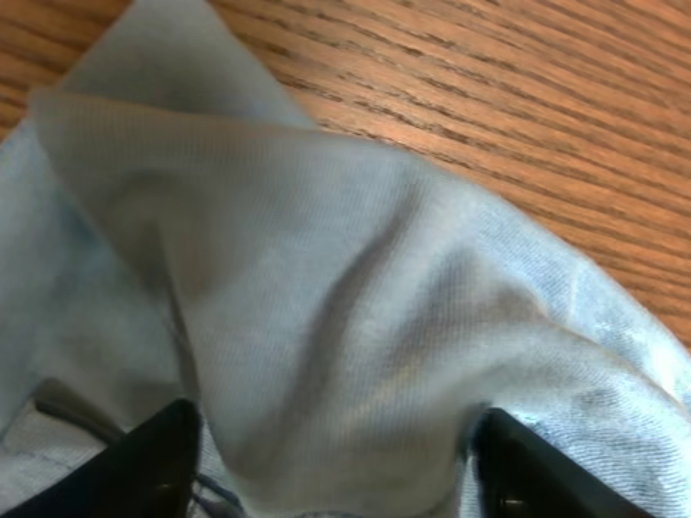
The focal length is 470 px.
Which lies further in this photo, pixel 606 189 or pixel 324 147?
pixel 606 189

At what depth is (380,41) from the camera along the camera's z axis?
95 mm

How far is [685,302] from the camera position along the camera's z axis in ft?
0.408

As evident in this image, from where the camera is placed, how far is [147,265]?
0.281ft

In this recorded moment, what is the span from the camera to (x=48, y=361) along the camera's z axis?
0.090 meters

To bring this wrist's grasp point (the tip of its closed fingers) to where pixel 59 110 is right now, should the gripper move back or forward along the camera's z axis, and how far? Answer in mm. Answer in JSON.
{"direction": "back", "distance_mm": 20}

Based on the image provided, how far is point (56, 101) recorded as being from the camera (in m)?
0.075

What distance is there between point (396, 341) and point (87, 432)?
0.066 meters

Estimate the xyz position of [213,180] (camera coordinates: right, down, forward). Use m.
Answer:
(-0.022, -0.013, 0.079)

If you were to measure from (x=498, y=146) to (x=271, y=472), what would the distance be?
0.082 metres

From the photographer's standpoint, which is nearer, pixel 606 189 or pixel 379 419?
pixel 379 419

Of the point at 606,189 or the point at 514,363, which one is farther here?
the point at 606,189

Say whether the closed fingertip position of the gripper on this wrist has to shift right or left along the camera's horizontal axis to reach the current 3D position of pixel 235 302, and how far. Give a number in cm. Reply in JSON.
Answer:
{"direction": "left", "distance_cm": 1.7}

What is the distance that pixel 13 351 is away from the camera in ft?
0.287

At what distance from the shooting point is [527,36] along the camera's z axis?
0.331ft

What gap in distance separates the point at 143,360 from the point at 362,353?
0.146 feet

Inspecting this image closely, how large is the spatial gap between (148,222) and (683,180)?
4.90 inches

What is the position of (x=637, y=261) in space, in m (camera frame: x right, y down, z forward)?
(0.074, 0.001, 0.119)

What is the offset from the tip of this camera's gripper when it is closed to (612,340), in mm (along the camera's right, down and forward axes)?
(61, -16, 8)

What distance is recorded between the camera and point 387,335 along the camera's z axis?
81mm

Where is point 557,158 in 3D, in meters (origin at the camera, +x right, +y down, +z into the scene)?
(0.049, -0.023, 0.108)

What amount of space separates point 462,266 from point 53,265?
0.247ft

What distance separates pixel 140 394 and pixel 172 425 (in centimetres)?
1.7

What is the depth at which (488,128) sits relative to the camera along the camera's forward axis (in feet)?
0.339

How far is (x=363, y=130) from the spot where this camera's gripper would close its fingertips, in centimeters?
6.1
